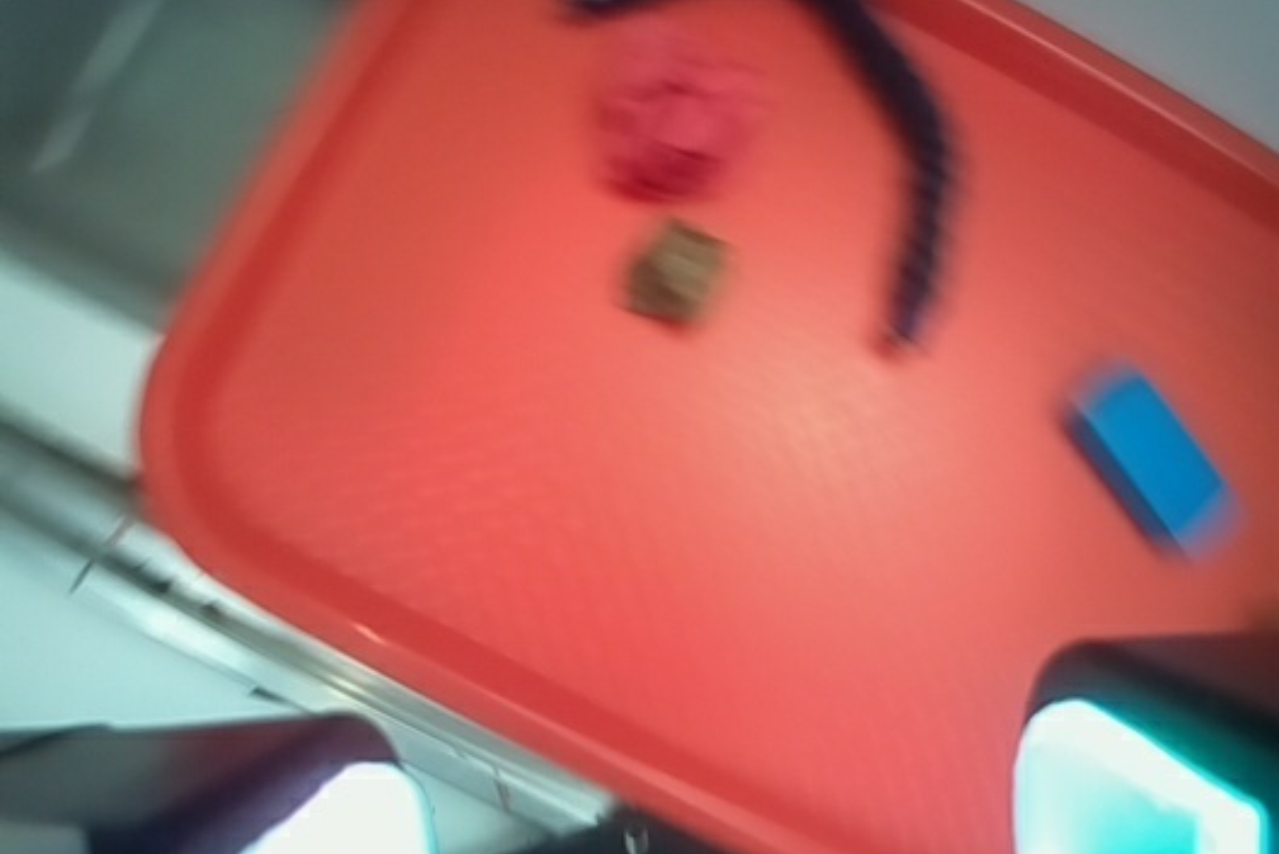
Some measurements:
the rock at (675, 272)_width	2.8 cm
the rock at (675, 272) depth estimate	25.4 cm
